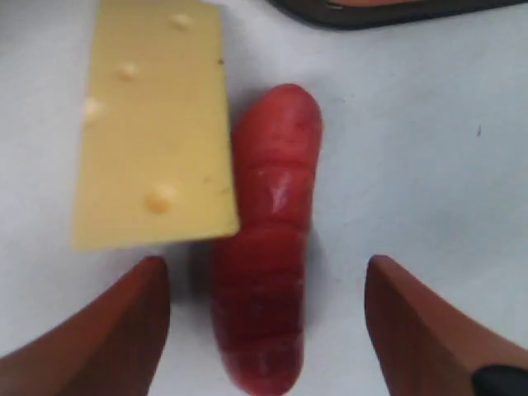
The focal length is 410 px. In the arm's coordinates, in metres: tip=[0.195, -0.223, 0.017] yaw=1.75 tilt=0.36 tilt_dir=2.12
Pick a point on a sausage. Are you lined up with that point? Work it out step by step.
Sausage: at (257, 271)
Going straight down, the gripper lands at: (268, 288)
Gap right in the image ≈ -0.005 m
Gap up in the image ≈ 0.008 m
Image right, in the arm's axes = (cos(yaw), sin(yaw)) = (cos(1.75), sin(1.75)) = (-0.178, 0.984)
Image up, in the arm's axes = (-sin(yaw), cos(yaw)) = (-0.984, -0.178)
Move = gap right × image right + gap up × image up = -0.005 × (-0.178, 0.984) + 0.008 × (-0.984, -0.178) = (-0.007, -0.006) m
New position = tip + move = (0.195, -0.223) + (-0.007, -0.006) = (0.188, -0.229) m
Distance to move = √((-0.007)² + (-0.006)²) = 0.009 m
Lined up (within 0.02 m)? 0.009 < 0.02, so yes
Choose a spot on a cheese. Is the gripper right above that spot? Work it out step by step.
Cheese: at (154, 183)
Going straight down, the gripper lands at: (268, 288)
Gap right in the image ≈ -0.032 m
Gap up in the image ≈ 0.038 m
Image right, in the arm's axes = (cos(yaw), sin(yaw)) = (cos(1.75), sin(1.75)) = (-0.178, 0.984)
Image up, in the arm's axes = (-sin(yaw), cos(yaw)) = (-0.984, -0.178)
Move = gap right × image right + gap up × image up = -0.032 × (-0.178, 0.984) + 0.038 × (-0.984, -0.178) = (-0.032, -0.038) m
New position = tip + move = (0.195, -0.223) + (-0.032, -0.038) = (0.163, -0.261) m
Distance to move = √((-0.032)² + (-0.038)²) = 0.050 m
Lined up (within 0.02 m)? 0.050 ≥ 0.02, so no
